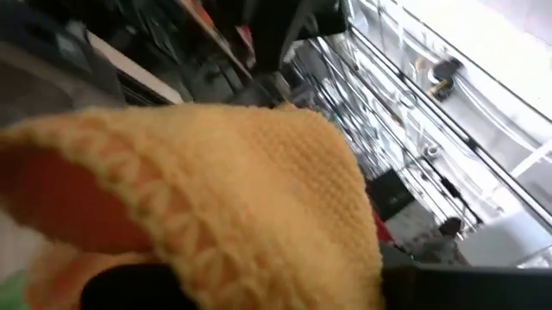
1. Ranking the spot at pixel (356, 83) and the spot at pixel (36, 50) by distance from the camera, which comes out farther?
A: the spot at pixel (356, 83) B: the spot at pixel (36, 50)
A
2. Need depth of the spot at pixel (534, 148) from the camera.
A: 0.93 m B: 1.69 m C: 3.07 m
C
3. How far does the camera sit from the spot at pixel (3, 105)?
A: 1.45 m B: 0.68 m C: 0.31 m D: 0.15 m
C
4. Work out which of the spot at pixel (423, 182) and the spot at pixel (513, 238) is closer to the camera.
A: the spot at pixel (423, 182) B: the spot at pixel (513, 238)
B
